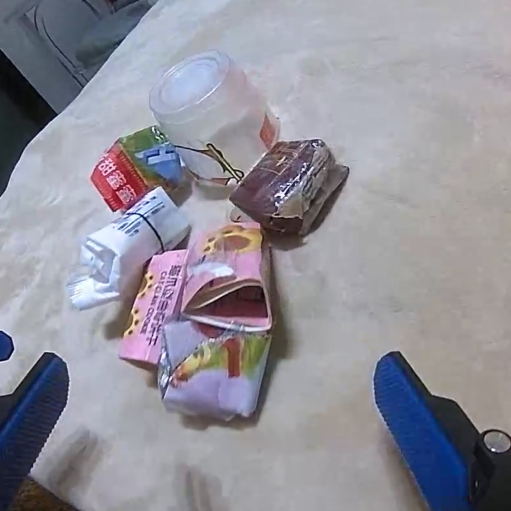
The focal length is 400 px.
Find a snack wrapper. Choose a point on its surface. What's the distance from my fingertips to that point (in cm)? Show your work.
Where the fingertips would meet: pixel (220, 361), depth ≈ 12.9 cm
Snack wrapper: pixel (213, 370), depth ≈ 16.7 cm
Ahead = object depth - fingertip depth = 16.7 - 12.9 = 3.8 cm
Right of the fingertips ≈ -0.3 cm
Down from the fingertips ≈ 1.4 cm
Straight-line distance = √(ahead² + right² + down²) = √(3.8² + (-0.3)² + 1.4²) = 4.1 cm
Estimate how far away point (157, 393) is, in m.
0.203
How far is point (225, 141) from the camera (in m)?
0.236
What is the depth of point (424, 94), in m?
0.217
